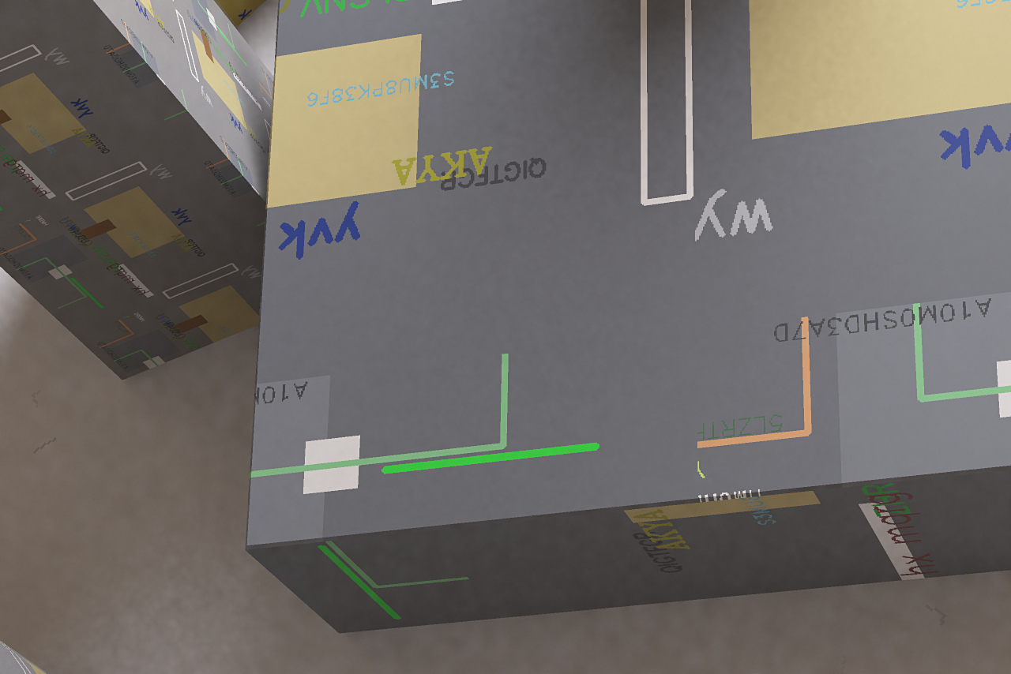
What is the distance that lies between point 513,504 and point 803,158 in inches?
4.36

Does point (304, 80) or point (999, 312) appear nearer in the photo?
point (999, 312)

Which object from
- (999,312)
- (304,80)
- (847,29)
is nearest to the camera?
(999,312)

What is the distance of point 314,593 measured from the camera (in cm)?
73.4

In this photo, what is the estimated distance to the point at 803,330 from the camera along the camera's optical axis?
2.238 ft

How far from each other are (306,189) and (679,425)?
0.415 ft

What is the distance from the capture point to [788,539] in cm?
69.3

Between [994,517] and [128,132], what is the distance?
0.763ft

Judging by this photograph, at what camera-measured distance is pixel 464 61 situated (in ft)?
2.445

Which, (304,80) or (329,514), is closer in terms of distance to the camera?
(329,514)

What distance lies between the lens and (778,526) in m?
0.686

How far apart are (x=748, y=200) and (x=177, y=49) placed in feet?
0.494

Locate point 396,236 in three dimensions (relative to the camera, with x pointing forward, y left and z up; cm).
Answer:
(72.9, 2.8, 2.6)

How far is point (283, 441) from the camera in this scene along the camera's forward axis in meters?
0.715

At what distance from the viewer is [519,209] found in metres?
0.721

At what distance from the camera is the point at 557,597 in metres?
0.733

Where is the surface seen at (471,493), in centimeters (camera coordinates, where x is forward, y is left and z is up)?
(69.2, 0.8, -3.8)

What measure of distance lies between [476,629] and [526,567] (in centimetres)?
4.3

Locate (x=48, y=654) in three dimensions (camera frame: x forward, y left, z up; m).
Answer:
(0.787, 0.125, -0.087)

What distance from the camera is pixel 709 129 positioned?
0.713 meters

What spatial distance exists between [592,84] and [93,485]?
0.190 m

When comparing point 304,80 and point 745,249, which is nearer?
point 745,249

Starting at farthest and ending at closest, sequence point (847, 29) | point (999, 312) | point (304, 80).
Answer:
point (304, 80), point (847, 29), point (999, 312)
